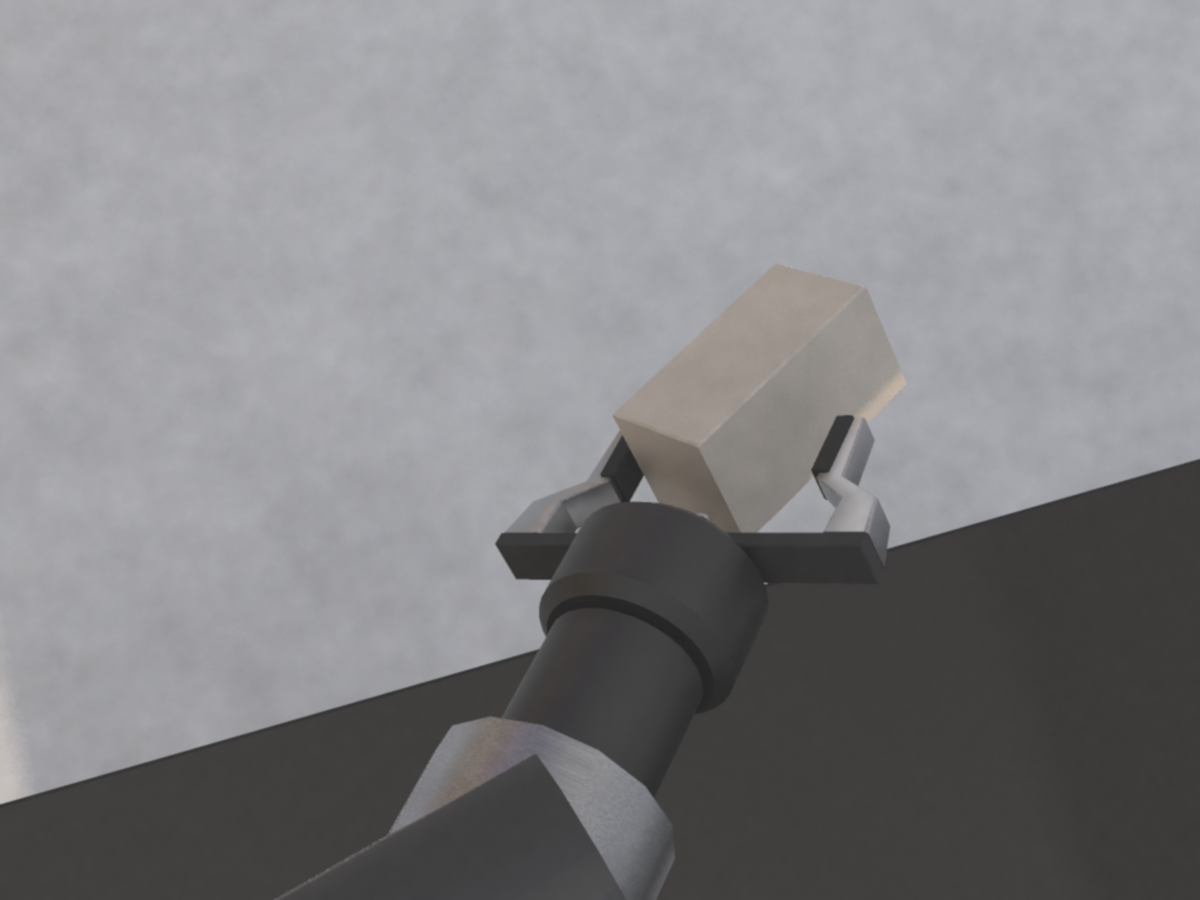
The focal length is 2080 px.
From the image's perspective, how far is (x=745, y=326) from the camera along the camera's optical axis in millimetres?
699

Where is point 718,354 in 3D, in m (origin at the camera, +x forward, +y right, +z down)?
(0.693, 0.039, -0.032)

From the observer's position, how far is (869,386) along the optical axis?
70.2 cm

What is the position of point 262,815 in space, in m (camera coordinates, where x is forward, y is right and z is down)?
(0.782, -0.127, 0.137)

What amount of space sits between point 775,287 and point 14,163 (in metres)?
0.999

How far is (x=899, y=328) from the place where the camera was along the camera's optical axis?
1.508 m

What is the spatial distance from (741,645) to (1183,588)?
0.258m

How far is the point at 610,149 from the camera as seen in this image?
1.558m

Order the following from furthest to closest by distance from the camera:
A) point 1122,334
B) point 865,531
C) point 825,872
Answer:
point 1122,334, point 825,872, point 865,531

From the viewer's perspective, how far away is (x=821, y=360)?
2.245 ft

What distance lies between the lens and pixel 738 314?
706 millimetres

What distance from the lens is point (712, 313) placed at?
4.967 feet

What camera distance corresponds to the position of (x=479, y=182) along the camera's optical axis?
155.1 cm

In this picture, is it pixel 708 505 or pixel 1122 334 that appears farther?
pixel 1122 334

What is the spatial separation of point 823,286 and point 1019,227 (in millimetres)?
874

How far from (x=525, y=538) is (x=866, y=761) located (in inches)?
7.26

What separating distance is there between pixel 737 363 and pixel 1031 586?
0.191 metres

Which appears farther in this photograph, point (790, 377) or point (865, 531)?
point (790, 377)

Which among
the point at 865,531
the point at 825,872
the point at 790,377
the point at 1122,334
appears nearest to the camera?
the point at 865,531

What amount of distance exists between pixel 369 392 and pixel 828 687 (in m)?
0.758

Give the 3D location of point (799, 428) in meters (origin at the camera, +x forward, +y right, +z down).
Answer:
(0.686, 0.066, -0.007)

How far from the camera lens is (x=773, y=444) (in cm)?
68.0
